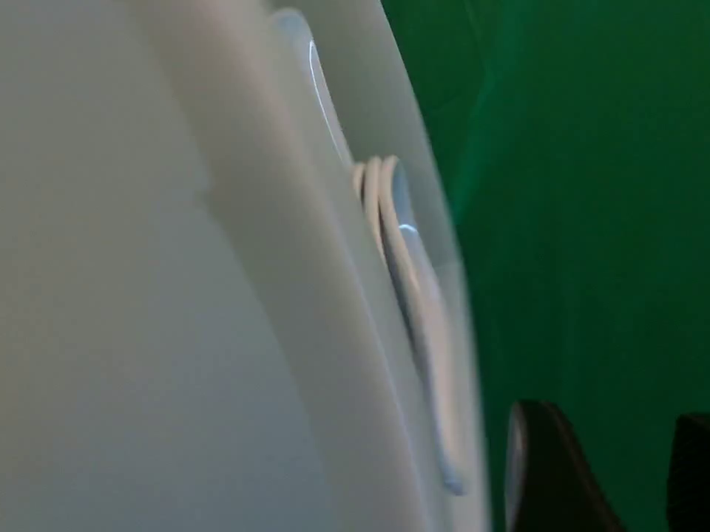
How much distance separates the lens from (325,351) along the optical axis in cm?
11.8

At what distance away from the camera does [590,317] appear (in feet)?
2.243

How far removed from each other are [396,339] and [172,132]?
2.32 inches

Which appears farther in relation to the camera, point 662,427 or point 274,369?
point 662,427

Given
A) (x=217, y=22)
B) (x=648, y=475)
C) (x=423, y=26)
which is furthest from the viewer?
(x=648, y=475)

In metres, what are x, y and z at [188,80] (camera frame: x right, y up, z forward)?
(-0.026, 0.029, 0.105)

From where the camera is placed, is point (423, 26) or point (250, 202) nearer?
point (250, 202)

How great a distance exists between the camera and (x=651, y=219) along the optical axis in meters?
0.633

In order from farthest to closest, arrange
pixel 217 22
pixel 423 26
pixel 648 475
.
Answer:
pixel 648 475, pixel 423 26, pixel 217 22

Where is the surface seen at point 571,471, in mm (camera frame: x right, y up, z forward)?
(28, -27, 87)

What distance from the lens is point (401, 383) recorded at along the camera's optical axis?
13.1 centimetres

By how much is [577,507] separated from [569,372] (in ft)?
2.212

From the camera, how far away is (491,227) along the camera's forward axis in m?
0.656

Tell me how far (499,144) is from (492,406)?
0.297m

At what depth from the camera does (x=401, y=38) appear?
0.596 metres

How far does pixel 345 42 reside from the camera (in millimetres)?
543

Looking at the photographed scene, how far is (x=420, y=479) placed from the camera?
133 mm

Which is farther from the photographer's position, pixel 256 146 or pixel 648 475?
pixel 648 475

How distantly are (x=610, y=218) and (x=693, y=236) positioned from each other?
81 mm

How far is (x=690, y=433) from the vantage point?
110 mm

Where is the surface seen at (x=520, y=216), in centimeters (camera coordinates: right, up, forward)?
(16.1, 4.9, 64.7)

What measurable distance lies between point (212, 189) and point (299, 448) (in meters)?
0.052

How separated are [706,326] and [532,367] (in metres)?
0.178
